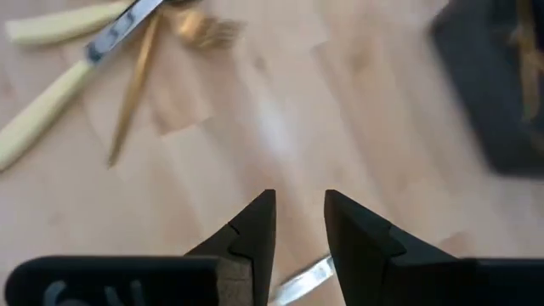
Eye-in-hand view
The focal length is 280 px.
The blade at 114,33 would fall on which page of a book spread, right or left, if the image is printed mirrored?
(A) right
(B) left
A
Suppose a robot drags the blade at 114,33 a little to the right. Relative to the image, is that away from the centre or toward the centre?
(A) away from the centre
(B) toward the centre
B
